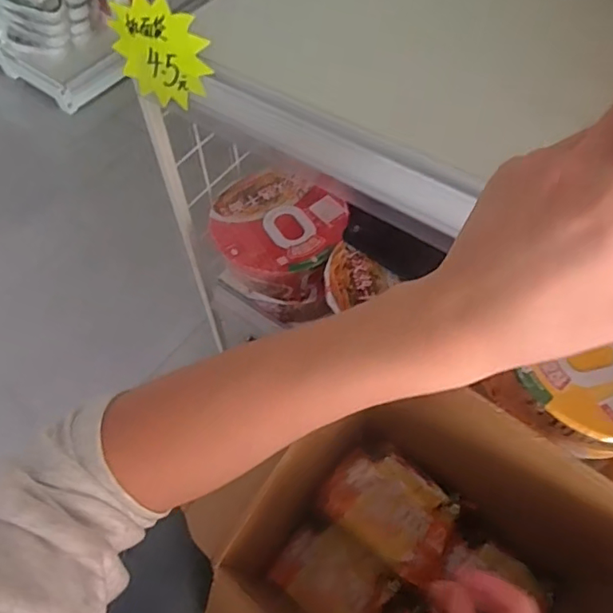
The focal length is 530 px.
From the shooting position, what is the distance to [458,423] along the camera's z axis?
0.47 meters

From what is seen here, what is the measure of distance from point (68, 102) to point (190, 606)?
1.78 meters

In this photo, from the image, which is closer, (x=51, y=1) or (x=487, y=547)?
(x=487, y=547)

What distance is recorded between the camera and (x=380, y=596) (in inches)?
24.59

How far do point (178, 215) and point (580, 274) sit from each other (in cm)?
51.4

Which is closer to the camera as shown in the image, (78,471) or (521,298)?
(521,298)

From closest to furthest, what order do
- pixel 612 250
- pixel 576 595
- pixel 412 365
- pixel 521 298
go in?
pixel 612 250 → pixel 521 298 → pixel 412 365 → pixel 576 595

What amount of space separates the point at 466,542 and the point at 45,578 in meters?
0.57

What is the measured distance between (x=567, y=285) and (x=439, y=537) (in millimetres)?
519

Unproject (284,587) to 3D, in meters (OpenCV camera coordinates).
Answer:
(-0.027, 0.338, 0.638)

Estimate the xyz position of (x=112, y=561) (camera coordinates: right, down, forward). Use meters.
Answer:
(-0.091, 0.119, 0.245)

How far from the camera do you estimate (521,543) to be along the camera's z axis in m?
0.64

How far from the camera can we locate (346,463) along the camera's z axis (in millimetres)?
662

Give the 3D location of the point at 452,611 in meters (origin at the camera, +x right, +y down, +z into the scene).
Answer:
(0.092, 0.193, 0.340)

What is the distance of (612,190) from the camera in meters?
0.18

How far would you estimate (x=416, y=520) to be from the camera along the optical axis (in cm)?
63.2

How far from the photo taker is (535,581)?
0.60 m

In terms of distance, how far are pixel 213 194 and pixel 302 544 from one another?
0.45 metres

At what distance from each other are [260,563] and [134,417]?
0.42 m

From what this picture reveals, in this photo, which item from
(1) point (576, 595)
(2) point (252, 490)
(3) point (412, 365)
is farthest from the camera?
(1) point (576, 595)

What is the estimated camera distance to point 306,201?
25.27 inches

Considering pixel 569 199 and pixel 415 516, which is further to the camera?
pixel 415 516

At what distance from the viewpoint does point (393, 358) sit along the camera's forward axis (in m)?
0.23
